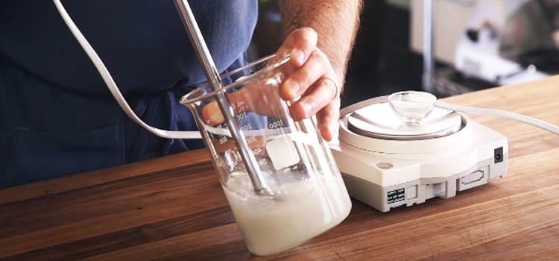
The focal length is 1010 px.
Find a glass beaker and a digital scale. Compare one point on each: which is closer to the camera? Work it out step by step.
Glass beaker: pixel (274, 158), depth ≈ 97.4 cm
Digital scale: pixel (413, 154), depth ≈ 110.4 cm
Depths: 97.4 < 110.4
Closer to the camera: glass beaker
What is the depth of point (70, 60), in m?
1.324
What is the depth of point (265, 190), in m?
0.969
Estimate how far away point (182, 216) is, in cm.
112.3
